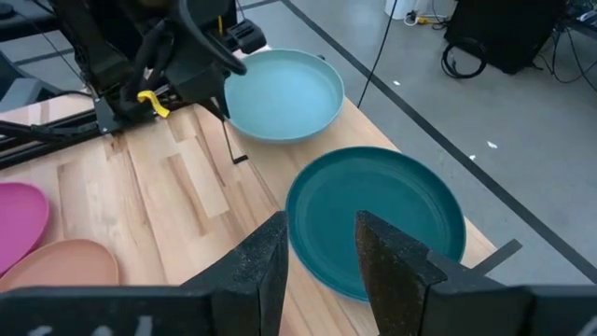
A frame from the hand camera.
**how about the point at (376,293), is it farther than 6 centimeters from the camera**
Yes

**Tell me how far into the scene the point at (410,43) sits, measured from the camera. Tell me briefly.**
About 239.5 centimeters from the camera.

**farther from camera: the point at (307,289) than the point at (547,92)?**
No

**Which is at less depth: the point at (210,249) or the point at (270,287)? Answer in a sentence.**
The point at (270,287) is nearer the lens.

**How far back from the lens is the point at (44,224)? Answer in a sentence.**
It's about 51.8 centimeters away.

**Measure the point at (270,287) to the point at (210,249), straight line. Tell me briefly.**
About 47.1 centimeters apart.

